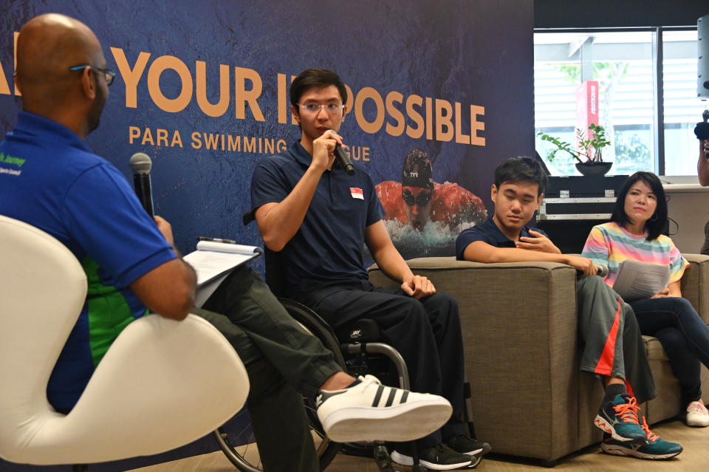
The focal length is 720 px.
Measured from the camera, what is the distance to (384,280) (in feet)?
9.66

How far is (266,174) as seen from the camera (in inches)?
95.6

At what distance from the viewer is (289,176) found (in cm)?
246

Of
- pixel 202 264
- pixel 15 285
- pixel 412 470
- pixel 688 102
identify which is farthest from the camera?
pixel 688 102

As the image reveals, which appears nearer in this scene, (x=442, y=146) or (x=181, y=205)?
(x=181, y=205)

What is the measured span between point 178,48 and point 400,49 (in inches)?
52.3

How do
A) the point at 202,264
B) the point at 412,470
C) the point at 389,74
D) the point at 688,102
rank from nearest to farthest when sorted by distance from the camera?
the point at 202,264 → the point at 412,470 → the point at 389,74 → the point at 688,102

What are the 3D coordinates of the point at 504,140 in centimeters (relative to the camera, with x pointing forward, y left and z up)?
(430, -89, 57)

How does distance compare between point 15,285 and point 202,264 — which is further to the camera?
point 202,264

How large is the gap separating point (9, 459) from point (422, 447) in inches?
51.9

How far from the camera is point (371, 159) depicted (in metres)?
3.53

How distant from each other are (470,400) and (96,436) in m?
1.51

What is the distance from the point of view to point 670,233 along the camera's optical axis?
6.00 meters

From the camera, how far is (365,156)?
138 inches

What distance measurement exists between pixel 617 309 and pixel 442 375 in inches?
32.1

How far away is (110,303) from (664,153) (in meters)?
6.88

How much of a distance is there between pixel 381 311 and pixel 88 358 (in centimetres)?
109

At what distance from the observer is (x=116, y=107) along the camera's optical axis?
2.55m

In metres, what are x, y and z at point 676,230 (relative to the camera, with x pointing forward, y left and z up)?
(6.02, -2.69, 0.05)

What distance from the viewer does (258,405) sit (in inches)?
72.1

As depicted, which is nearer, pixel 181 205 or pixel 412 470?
pixel 412 470

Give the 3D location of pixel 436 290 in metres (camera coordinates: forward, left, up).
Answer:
(2.81, -0.32, -0.21)

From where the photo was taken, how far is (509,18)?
4.30m
